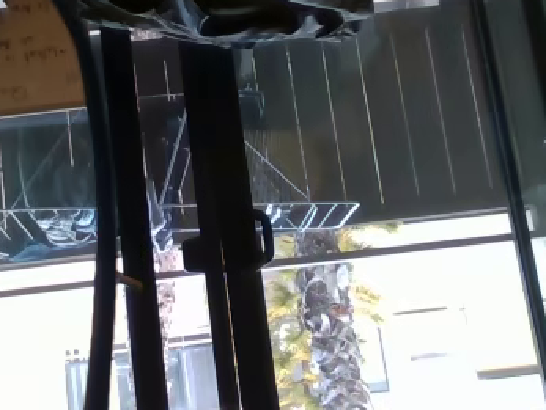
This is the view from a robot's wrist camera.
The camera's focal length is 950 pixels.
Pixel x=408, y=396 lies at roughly 2.52 m from the camera.
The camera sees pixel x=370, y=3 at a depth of 2.09 m.
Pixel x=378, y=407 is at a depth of 2.52 m.
